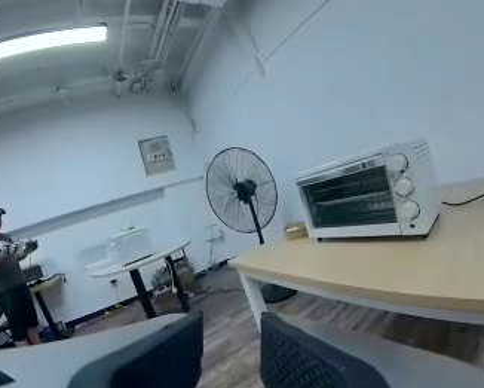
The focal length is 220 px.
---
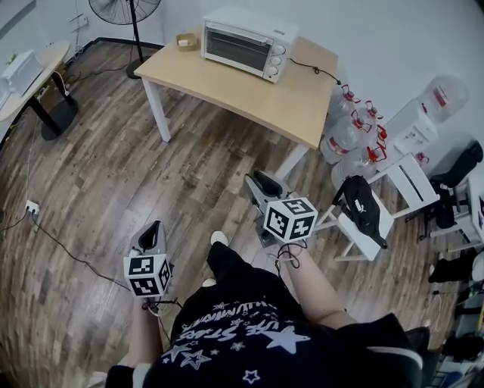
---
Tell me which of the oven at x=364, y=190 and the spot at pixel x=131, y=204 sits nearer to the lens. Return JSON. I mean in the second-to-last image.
{"answer": "oven at x=364, y=190"}

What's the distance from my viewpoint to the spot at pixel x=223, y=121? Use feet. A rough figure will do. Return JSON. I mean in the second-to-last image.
{"answer_ft": 9}

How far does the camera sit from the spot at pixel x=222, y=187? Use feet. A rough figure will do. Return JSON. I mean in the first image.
{"answer_ft": 7}

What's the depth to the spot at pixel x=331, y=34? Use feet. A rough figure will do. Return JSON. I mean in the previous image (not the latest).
{"answer_ft": 4}

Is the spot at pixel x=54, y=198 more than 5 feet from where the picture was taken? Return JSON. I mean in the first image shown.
{"answer": true}

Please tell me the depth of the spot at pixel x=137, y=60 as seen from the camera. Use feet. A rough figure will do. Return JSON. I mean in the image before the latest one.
{"answer_ft": 9}

